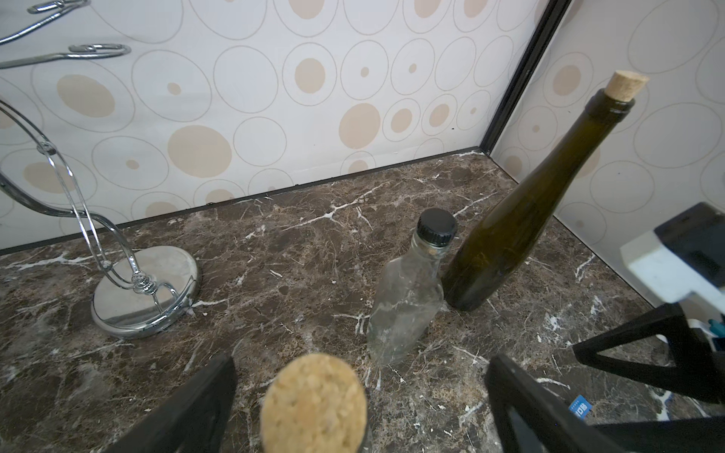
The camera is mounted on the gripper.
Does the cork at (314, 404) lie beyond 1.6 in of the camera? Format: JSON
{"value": true}
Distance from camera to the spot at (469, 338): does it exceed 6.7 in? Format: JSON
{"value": true}
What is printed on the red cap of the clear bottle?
The cap is black, not red.
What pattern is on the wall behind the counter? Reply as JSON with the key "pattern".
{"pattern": "circles and dots"}
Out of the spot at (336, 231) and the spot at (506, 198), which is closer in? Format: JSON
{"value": "spot at (506, 198)"}
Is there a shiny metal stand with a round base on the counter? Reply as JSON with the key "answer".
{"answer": "yes"}
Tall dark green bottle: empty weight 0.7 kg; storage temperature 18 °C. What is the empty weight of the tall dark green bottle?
0.7 kg
